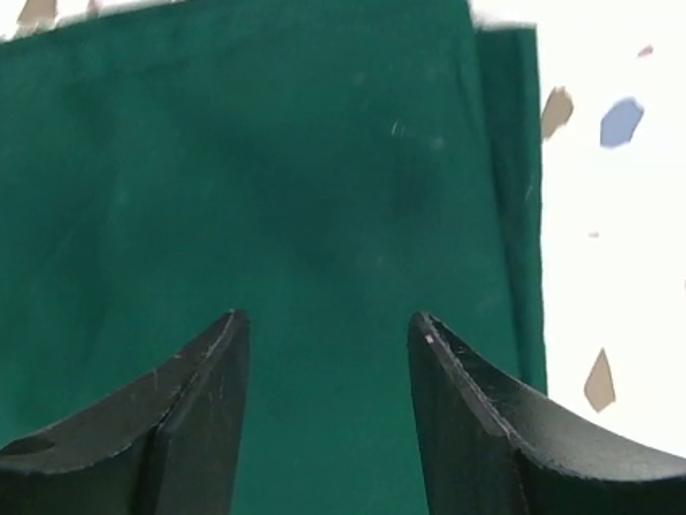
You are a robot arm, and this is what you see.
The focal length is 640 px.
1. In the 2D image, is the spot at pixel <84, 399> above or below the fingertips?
Below.
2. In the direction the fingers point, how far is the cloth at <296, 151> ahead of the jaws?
About 0.054 m.
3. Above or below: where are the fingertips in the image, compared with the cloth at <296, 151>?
Below.
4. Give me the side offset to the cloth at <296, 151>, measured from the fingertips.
Left: 0.009 m.
